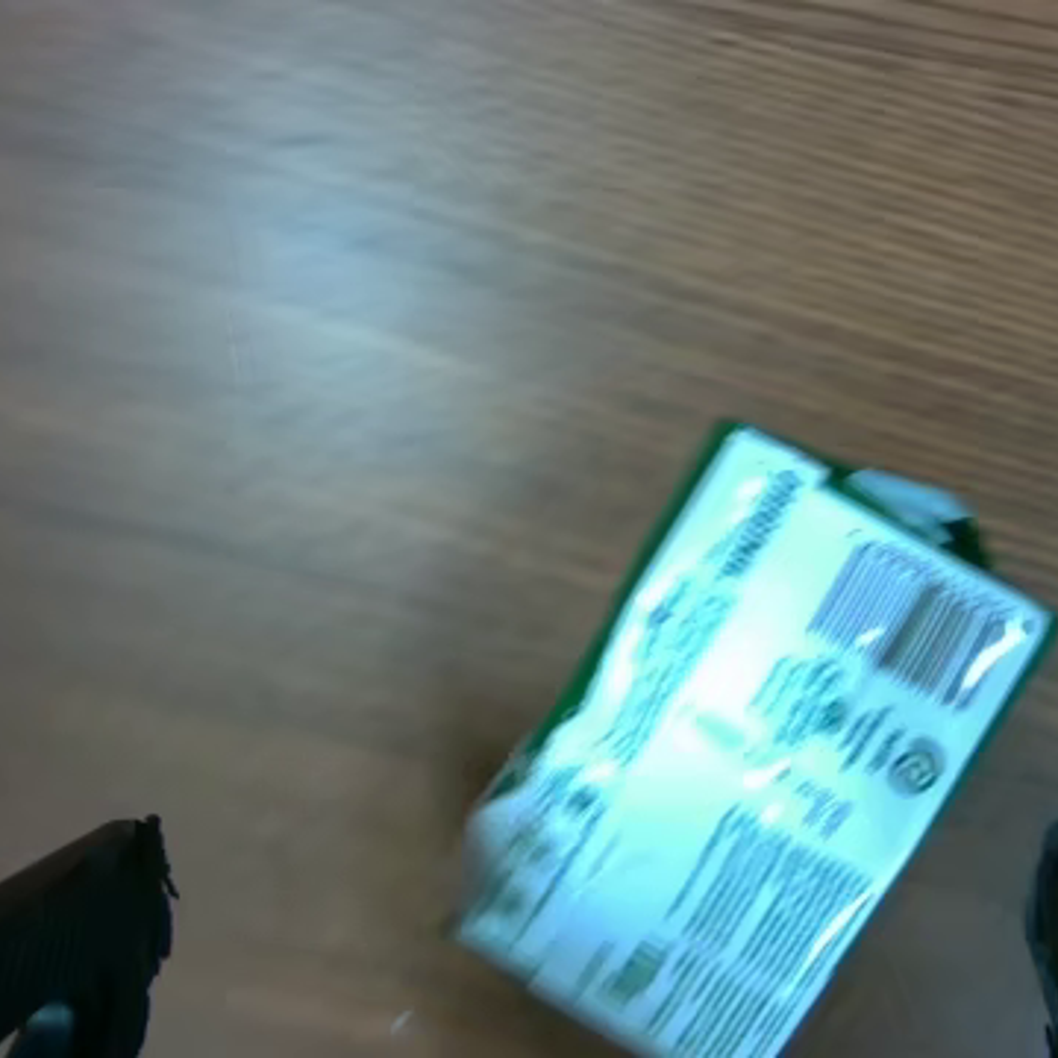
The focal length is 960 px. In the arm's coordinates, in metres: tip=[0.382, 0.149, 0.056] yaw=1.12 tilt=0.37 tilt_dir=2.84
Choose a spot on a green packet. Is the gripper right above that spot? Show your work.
Green packet: at (697, 827)
Where the gripper would land: (613, 740)
Offset right in the image ≈ 0.012 m
Offset up in the image ≈ -0.012 m
Image right, in the arm's axes = (cos(yaw), sin(yaw)) = (cos(1.12), sin(1.12)) = (0.436, 0.900)
Image up, in the arm's axes = (-sin(yaw), cos(yaw)) = (-0.900, 0.436)
Move = offset right × image right + offset up × image up = 0.012 × (0.436, 0.900) + (-0.012) × (-0.900, 0.436) = (0.016, 0.006) m
Target = tip + move = (0.382, 0.149) + (0.016, 0.006) = (0.398, 0.155) m
Length of the move = √(0.016² + 0.006²) = 0.017 m
Lined up (within 0.02 m)? 0.017 < 0.02, so yes
